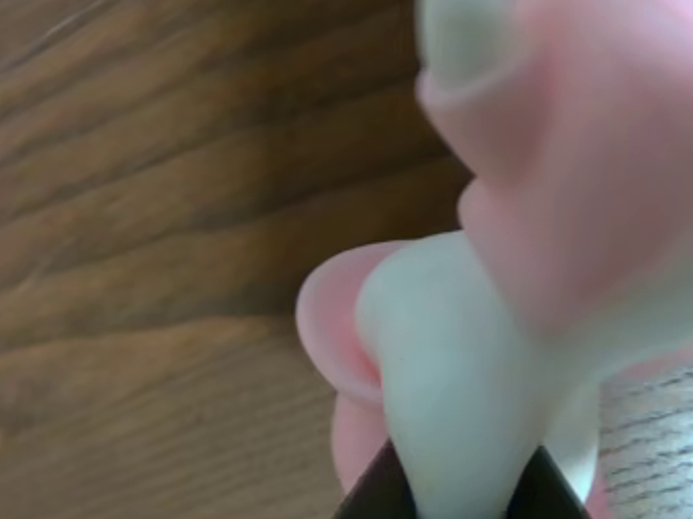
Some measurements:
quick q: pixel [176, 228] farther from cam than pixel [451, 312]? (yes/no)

Yes

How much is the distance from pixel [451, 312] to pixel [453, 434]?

1.6 cm

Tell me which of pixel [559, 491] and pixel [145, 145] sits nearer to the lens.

Pixel [559, 491]

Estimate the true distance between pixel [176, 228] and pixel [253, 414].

4.2 cm

